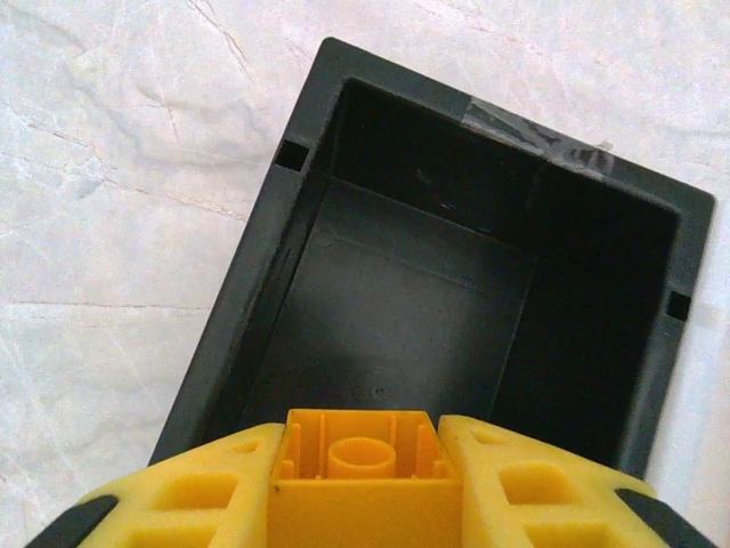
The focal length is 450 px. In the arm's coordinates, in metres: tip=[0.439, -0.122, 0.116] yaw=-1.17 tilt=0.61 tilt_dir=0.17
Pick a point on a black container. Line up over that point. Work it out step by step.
Black container: at (262, 285)
Going straight down, the gripper lands at: (362, 445)
Gap right in the image ≈ -0.021 m
Gap up in the image ≈ 0.034 m
Image right, in the arm's axes = (cos(yaw), sin(yaw)) = (cos(-1.17), sin(-1.17)) = (0.390, -0.921)
Image up, in the arm's axes = (-sin(yaw), cos(yaw)) = (0.921, 0.390)
Move = gap right × image right + gap up × image up = -0.021 × (0.390, -0.921) + 0.034 × (0.921, 0.390) = (0.023, 0.033) m
New position = tip + move = (0.439, -0.122) + (0.023, 0.033) = (0.462, -0.089) m
Distance to move = √(0.023² + 0.033²) = 0.040 m
Lined up before the move (within 0.02 m)? 0.040 ≥ 0.02, so no
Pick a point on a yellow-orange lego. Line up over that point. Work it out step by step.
Yellow-orange lego: at (356, 502)
Going straight down, the gripper lands at: (362, 445)
Gap right in the image ≈ -0.004 m
Gap up in the image ≈ -0.005 m
Image right, in the arm's axes = (cos(yaw), sin(yaw)) = (cos(-1.17), sin(-1.17)) = (0.390, -0.921)
Image up, in the arm's axes = (-sin(yaw), cos(yaw)) = (0.921, 0.390)
Move = gap right × image right + gap up × image up = -0.004 × (0.390, -0.921) + (-0.005) × (0.921, 0.390) = (-0.006, 0.002) m
New position = tip + move = (0.439, -0.122) + (-0.006, 0.002) = (0.433, -0.120) m
Distance to move = √((-0.006)² + 0.002²) = 0.006 m
Lined up before the move (within 0.02 m)? 0.006 < 0.02, so yes
